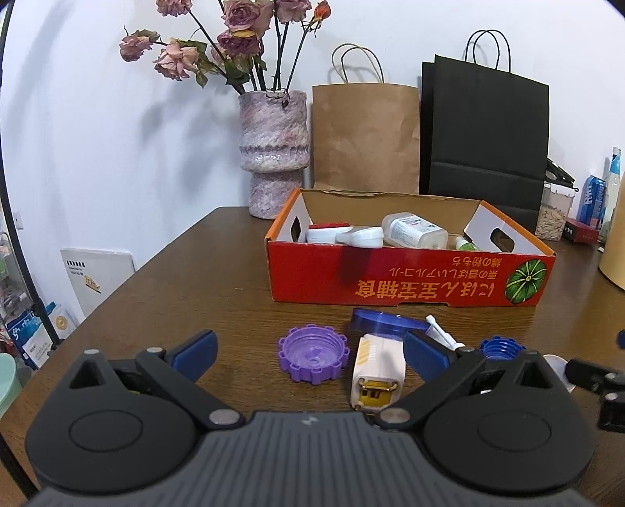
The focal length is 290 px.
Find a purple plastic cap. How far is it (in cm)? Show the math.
Pixel: (313, 353)
Edges: (279, 348), (348, 359)
Size in pixels = sqrt((348 - 279)^2 + (359 - 348)^2) = 70 px
Actual size ≈ 5.2 cm
Distance from the camera = focal length * actual size / size in pixels = 290 * 5.2 / 70 = 21.5 cm
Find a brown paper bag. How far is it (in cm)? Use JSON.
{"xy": [365, 125], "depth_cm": 48.3}
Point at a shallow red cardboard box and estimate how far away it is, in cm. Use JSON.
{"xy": [511, 273], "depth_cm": 25.7}
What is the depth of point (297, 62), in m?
0.494
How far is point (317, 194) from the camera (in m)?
0.466
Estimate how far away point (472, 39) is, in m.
0.406
